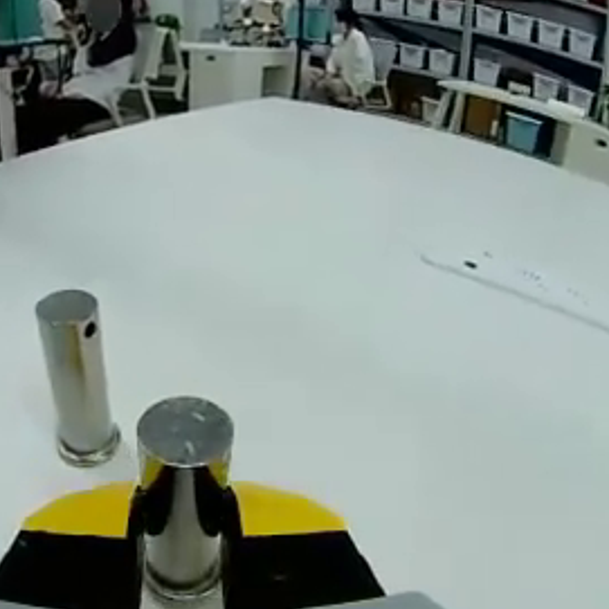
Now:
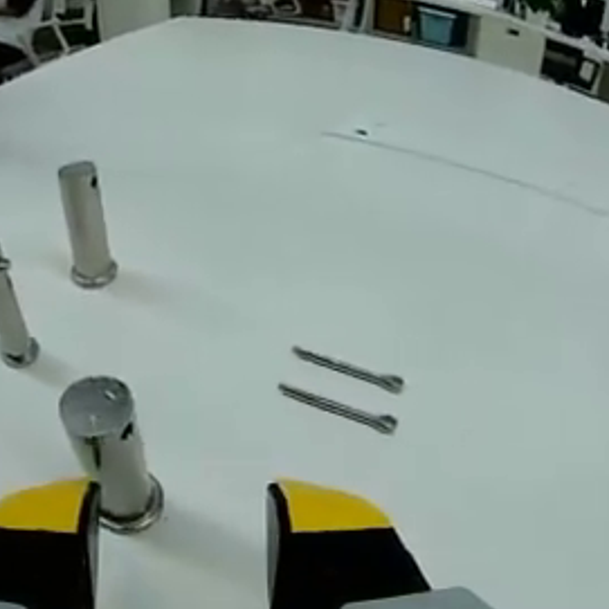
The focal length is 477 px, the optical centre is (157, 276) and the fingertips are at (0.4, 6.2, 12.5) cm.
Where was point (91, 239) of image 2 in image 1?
[89, 391]
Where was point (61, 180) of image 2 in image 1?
[40, 319]
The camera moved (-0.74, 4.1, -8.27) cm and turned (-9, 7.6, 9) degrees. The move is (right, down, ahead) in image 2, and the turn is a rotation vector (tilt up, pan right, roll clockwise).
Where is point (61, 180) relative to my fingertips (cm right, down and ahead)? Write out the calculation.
Same point in image 1: (40, 319)
Lens distortion: small
Corrected for the turn = (40, 319) rotated by (9, -7.6, -9) degrees = (-26, 268)
Disparity in y = 268 - 180 = 88 px
Pixels from centre = 268 - 276 = -8 px
Depth = (focal length * move down - pixels from centre * move ahead) / disparity = (477 * 4.1 - (-8) * (-8.27)) / 88 = (1955.7 - 66.16) / 88 = 1889.54 / 88 = 21.5 cm
Right of the camera = (x - centre x) * depth / focal length = (61 - 157) * 21.5 / 477 = -4.3 cm
Down from the camera = (y - centre y) * depth / focal length = (180 - 276) * 21.5 / 477 = -4.3 cm
Offset = (right, down, depth) - fingertips = (-4.3, -4.3, 21.5) - (0.4, 6.2, 12.5) = (-4.7, -10.5, 9.0) cm
Between the fingers? no
